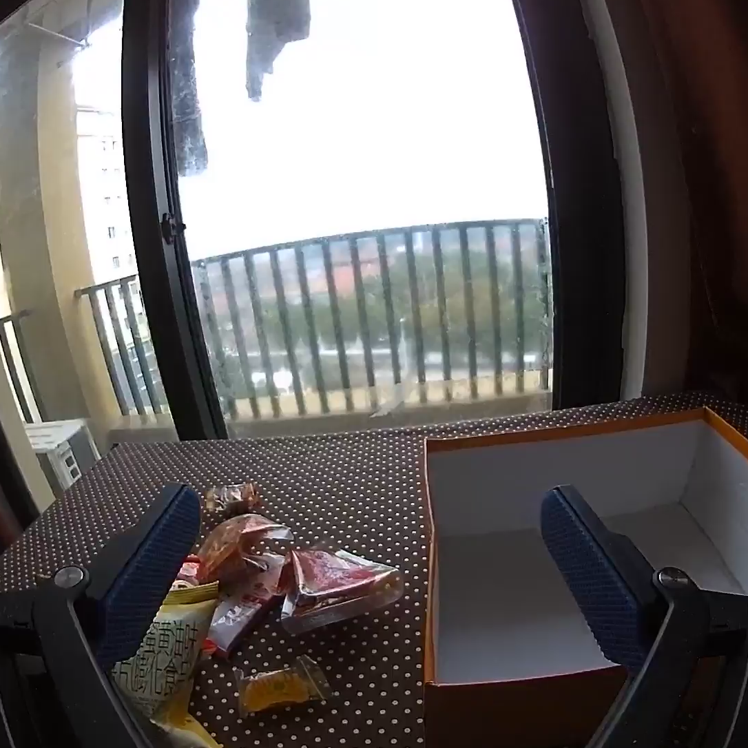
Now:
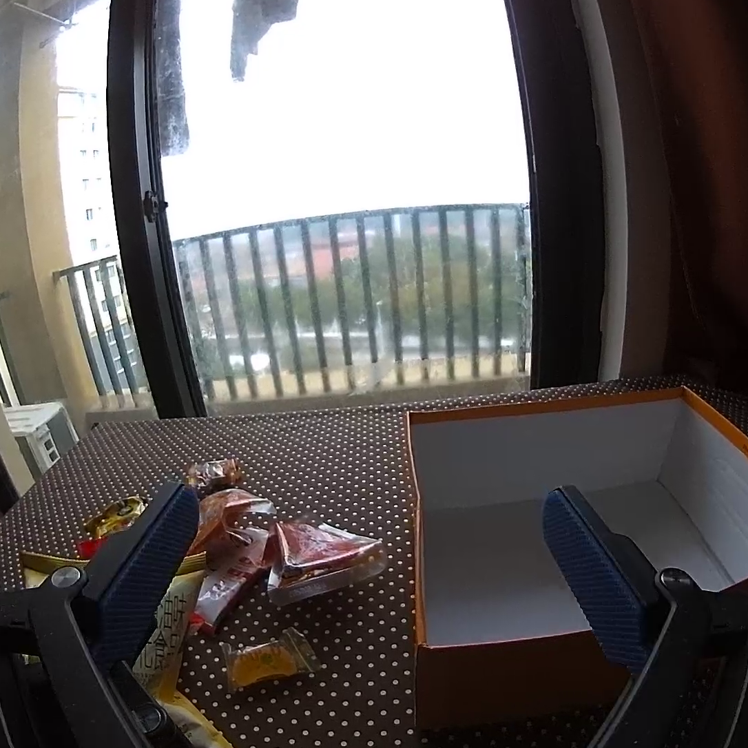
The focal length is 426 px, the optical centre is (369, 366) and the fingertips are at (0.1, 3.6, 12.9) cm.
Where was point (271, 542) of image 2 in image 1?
[287, 569]
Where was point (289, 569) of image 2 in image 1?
[303, 597]
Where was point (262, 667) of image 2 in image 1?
[274, 693]
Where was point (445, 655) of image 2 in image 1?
[455, 692]
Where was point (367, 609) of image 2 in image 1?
[382, 638]
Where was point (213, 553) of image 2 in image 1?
[227, 579]
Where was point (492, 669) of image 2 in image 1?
[500, 709]
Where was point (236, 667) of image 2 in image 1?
[248, 692]
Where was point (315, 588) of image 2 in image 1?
[329, 616]
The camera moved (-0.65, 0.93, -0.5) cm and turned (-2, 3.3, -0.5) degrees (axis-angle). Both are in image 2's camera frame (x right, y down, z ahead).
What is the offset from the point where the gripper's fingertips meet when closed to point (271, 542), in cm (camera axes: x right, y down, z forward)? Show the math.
Same point in image 1: (287, 569)
Lens distortion: too large to triangulate
Depth by eye ≈ 30.7 cm
Right of the camera ≈ -7.6 cm
Down from the camera ≈ 13.8 cm
From the fingertips = (right, down, depth) - fingertips = (-7.6, 13.8, 30.7) - (0.1, 3.6, 12.9) = (-7.7, 10.2, 17.8) cm
Between the fingers? no
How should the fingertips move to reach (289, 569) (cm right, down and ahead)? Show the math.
Same point in image 1: (303, 597)
Lens distortion: noticeable, but triangulation still works here
Without the rotation = (303, 597) rotated by (2, -3.3, 0.5) degrees = (277, 580)
Shift in x = 277 - 289 = -12 px
Pixels from centre = 277 - 369 = -92 px
Depth = (focal length · move right - pixels from centre · move ahead) / shift = (426 · (-0.65) - (-92) · (-0.5)) / (-12) = (-276.9 - 46) / (-12) = -322.9 / (-12) = 26.9 cm
Right of the camera ≈ -5.5 cm
Down from the camera ≈ 14.1 cm
From the fingertips = (right, down, depth) - fingertips = (-5.5, 14.1, 26.9) - (0.1, 3.6, 12.9) = (-5.6, 10.5, 14.0) cm
Between the fingers? no
